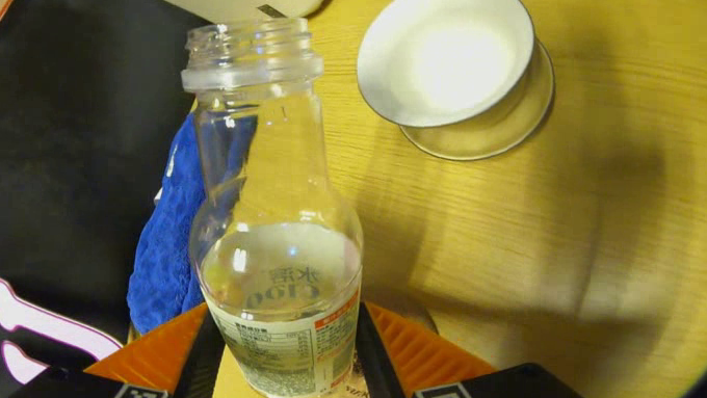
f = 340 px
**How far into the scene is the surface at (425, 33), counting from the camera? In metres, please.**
0.153 m

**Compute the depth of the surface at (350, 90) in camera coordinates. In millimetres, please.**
241 mm

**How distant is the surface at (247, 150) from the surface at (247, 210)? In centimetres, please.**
2.0 cm

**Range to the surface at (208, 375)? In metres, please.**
0.096 m

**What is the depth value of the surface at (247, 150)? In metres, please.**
0.082 m

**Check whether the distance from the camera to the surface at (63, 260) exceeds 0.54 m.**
nope

